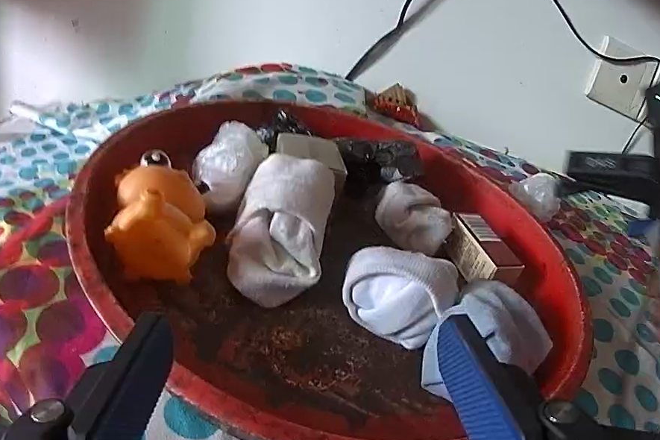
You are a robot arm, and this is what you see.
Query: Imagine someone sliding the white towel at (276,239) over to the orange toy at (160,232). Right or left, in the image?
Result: Left.
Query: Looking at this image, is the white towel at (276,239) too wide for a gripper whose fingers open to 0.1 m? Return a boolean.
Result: False
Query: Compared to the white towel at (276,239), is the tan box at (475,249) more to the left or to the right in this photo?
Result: Right.
